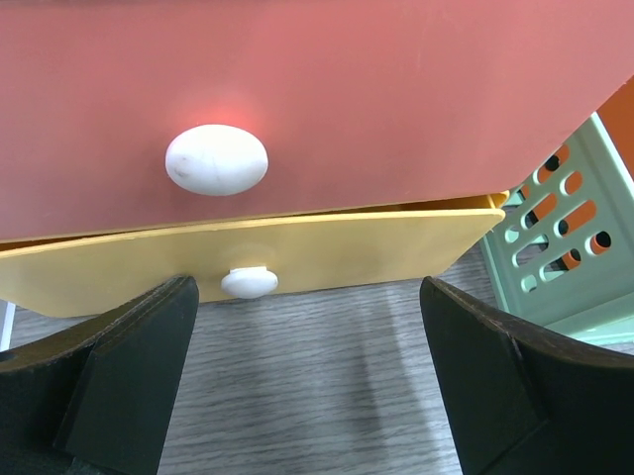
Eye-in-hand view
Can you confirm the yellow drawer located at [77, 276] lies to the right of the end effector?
no
